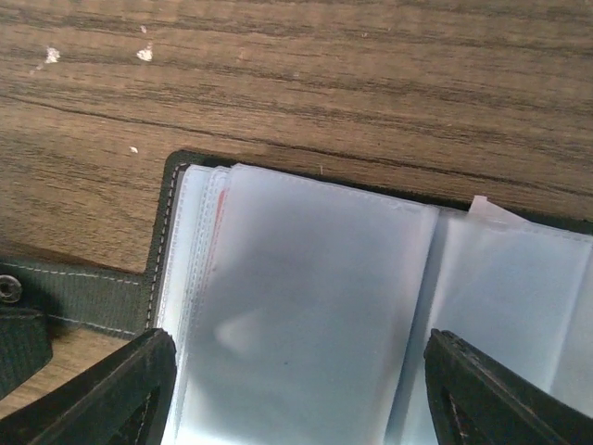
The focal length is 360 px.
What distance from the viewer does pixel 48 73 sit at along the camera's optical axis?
11.9 centimetres

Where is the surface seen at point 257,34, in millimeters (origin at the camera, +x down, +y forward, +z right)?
(-57, 109, -11)

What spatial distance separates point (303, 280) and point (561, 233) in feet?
0.21

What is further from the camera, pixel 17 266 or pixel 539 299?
pixel 17 266

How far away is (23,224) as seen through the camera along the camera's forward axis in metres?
0.12

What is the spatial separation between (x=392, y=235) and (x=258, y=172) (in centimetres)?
3.9

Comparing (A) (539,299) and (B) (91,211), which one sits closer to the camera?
(A) (539,299)

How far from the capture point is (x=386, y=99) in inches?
4.14

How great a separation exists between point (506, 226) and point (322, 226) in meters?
0.05

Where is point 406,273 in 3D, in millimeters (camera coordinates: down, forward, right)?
(13, 91, 28)

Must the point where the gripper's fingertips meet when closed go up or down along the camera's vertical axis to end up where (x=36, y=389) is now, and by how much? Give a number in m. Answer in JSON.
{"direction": "down", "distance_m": 0.024}

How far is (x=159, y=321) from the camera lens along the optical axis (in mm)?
112

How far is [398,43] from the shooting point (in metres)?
0.10

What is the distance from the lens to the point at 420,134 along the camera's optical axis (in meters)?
0.10

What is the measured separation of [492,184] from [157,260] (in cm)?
10.4

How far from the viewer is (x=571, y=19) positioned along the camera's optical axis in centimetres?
9.8

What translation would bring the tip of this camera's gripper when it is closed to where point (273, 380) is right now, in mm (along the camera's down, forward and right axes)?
(8, 2, -7)

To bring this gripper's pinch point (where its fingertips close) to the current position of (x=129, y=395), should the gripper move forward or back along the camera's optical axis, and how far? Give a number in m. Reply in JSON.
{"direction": "back", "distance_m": 0.023}

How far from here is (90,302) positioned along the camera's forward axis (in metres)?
0.12

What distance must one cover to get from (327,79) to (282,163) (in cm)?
2.8

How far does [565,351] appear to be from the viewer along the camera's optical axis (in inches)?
3.59

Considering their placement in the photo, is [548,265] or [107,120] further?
[107,120]

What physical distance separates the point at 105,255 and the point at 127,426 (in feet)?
0.19

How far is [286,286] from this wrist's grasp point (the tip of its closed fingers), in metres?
0.02

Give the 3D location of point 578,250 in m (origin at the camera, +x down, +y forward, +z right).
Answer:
(0.007, 0.088, 0.070)
